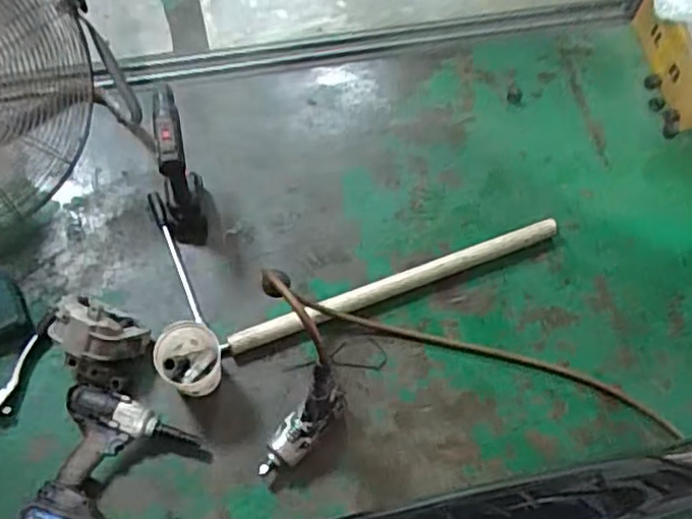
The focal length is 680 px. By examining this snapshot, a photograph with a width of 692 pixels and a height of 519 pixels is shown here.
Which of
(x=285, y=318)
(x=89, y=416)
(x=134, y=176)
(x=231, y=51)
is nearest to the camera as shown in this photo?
(x=89, y=416)

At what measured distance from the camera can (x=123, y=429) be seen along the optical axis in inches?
44.77

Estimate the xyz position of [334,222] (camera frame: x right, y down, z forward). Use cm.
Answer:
(-2.4, -7.2, 137.2)

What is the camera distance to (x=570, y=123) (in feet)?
5.071

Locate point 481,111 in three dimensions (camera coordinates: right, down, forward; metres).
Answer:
(0.302, -0.326, 1.549)

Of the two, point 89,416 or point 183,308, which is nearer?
point 89,416

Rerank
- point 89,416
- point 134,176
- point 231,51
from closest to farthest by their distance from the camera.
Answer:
point 89,416
point 134,176
point 231,51

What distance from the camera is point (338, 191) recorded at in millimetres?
1396

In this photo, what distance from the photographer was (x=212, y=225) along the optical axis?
1350mm

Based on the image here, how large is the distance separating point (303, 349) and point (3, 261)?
0.605m

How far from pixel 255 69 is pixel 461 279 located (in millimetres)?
711

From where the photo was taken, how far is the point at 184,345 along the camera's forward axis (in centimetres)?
120.2

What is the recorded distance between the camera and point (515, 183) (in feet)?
4.844

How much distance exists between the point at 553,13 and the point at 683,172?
482 mm

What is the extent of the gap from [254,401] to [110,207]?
1.675 ft

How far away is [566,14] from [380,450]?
1.110 meters

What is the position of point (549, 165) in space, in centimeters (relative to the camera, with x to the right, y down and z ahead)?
(43.8, -20.0, 149.7)

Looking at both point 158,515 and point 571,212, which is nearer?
point 158,515

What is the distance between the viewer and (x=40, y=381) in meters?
1.166

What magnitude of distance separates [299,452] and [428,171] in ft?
2.215

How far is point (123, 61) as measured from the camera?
1580mm

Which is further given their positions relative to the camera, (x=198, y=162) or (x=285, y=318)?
(x=198, y=162)

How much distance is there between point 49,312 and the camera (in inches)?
46.10
